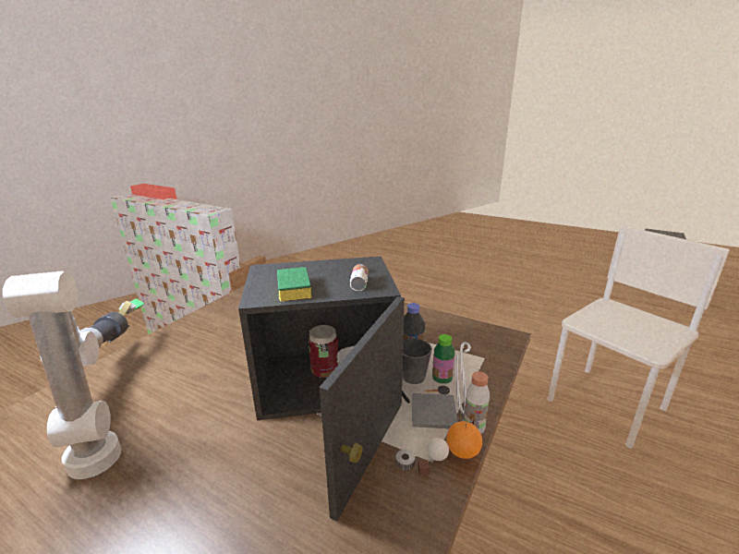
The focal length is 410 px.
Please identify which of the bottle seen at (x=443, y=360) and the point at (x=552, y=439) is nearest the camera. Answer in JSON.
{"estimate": "bottle seen at (x=443, y=360)"}

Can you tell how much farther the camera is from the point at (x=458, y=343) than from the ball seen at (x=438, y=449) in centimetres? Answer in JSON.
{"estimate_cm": 37.1}

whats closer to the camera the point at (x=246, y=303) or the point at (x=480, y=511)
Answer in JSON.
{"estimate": "point at (x=246, y=303)"}

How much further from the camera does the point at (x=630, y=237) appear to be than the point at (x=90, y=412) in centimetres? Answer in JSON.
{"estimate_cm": 122.6}

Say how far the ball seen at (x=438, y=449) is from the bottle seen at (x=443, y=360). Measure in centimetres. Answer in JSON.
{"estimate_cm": 23.2}

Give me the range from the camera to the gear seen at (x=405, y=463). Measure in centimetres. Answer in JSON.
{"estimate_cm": 74.2}

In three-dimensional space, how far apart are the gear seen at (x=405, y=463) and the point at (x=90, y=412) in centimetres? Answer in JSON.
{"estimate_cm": 56.6}

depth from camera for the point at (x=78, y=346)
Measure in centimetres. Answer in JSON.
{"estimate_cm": 78.0}

